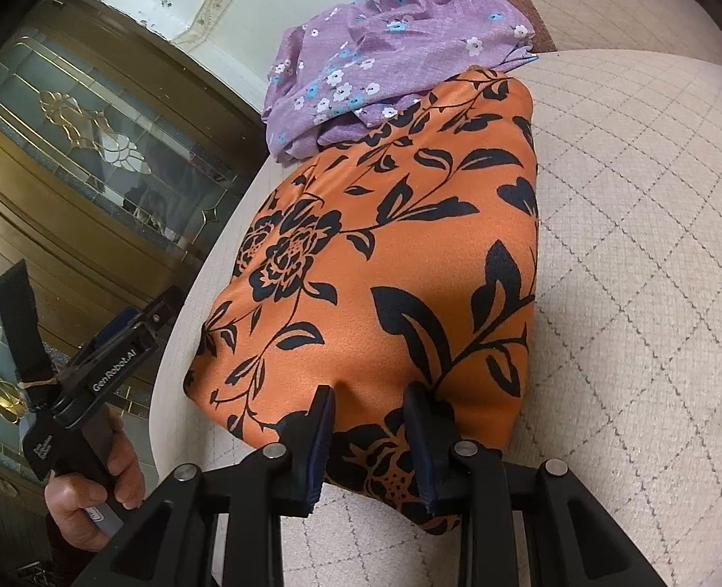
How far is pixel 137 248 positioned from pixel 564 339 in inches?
39.19

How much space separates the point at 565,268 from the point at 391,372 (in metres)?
0.10

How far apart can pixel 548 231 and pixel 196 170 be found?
997 mm

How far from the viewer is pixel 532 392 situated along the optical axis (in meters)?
0.11

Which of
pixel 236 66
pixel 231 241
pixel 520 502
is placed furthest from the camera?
pixel 236 66

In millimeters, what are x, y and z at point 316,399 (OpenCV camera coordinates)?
(-16, 38, 103)

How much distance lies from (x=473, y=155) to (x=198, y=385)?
22.0cm

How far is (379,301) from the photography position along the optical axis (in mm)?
120

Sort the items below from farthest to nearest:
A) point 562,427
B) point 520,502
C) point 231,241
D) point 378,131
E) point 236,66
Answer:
1. point 236,66
2. point 231,241
3. point 378,131
4. point 562,427
5. point 520,502

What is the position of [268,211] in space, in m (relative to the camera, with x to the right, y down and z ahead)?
(-0.078, -0.070, 0.240)

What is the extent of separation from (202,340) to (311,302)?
11.3cm

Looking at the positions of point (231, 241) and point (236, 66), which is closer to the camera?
point (231, 241)

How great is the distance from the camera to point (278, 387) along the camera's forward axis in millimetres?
132

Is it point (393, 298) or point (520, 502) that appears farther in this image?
point (393, 298)

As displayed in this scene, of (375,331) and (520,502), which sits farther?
(375,331)

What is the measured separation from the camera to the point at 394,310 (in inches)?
4.47

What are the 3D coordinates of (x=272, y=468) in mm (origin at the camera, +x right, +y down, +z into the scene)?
(-23, 45, 67)

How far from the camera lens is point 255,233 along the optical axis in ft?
0.77

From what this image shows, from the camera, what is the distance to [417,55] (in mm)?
258

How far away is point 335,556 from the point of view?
11.3 centimetres

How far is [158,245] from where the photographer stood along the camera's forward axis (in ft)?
2.53

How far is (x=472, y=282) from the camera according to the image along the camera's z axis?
10.3 cm

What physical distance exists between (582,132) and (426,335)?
7.91 inches
